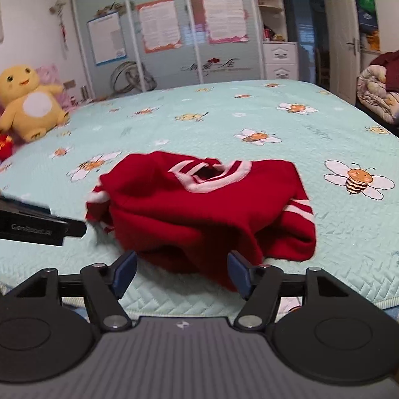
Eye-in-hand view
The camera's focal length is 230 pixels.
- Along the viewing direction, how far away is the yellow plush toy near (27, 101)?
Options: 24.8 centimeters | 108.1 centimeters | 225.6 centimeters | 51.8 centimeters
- 108.1 centimeters
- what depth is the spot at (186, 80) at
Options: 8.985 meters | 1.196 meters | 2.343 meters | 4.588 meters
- 2.343 meters
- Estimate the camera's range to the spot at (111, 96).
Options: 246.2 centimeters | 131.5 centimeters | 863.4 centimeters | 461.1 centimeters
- 246.2 centimeters
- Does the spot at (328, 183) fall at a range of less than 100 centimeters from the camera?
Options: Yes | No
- Yes
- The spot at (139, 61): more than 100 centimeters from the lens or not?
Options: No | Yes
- Yes
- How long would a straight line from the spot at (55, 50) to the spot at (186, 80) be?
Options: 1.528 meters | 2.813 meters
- 1.528 meters
